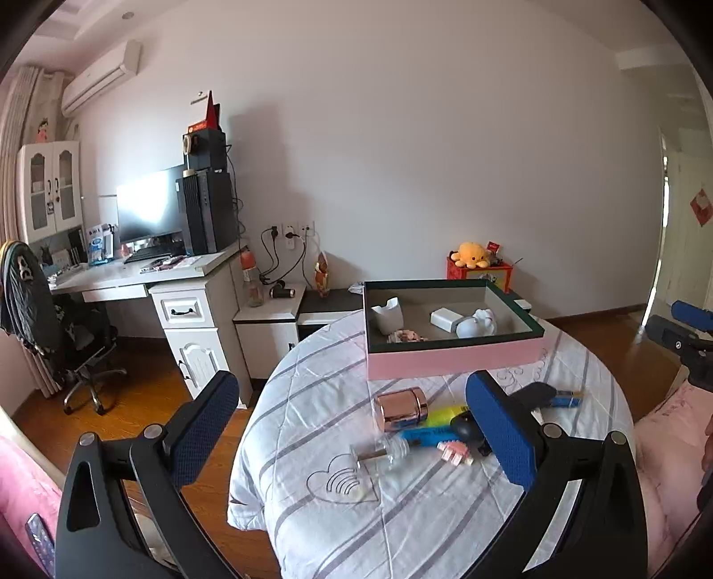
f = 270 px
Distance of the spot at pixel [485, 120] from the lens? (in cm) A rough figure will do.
119 cm
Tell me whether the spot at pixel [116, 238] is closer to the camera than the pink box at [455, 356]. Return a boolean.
false
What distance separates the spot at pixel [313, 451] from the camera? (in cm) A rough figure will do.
26 cm
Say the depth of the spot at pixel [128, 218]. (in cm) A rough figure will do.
118 cm
